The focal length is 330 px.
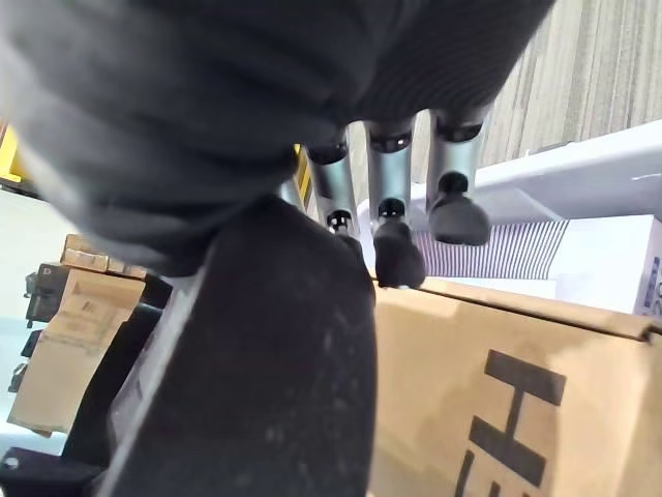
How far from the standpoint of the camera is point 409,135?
0.119m

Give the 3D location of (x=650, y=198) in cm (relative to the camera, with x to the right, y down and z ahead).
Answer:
(21.0, -4.1, 20.3)

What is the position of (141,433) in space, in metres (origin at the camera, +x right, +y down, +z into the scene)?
(-0.028, 0.028, 0.054)

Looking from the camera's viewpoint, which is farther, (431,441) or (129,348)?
(431,441)

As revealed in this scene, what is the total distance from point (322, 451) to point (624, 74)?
1034mm

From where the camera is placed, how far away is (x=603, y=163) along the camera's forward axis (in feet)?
0.692

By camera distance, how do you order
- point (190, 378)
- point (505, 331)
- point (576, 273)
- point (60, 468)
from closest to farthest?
1. point (190, 378)
2. point (60, 468)
3. point (505, 331)
4. point (576, 273)

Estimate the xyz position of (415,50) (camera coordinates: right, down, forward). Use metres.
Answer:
(0.020, -0.042, 0.065)

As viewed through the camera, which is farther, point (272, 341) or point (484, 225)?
point (484, 225)

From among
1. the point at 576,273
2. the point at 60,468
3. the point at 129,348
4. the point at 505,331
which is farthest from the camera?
the point at 576,273

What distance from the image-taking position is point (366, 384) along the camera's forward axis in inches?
2.90

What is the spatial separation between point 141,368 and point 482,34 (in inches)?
3.77

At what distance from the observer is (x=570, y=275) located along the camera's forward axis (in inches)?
9.75

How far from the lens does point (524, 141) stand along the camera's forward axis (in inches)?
33.48

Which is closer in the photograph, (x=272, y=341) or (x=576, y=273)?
(x=272, y=341)

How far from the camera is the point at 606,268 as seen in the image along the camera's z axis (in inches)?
8.85

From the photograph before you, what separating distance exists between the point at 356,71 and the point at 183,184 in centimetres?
3.7

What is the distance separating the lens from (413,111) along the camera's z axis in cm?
8.5

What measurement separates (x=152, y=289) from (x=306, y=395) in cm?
8.3

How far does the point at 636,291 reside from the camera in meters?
0.205

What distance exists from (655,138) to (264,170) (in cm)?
24.8

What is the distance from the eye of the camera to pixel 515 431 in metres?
0.156
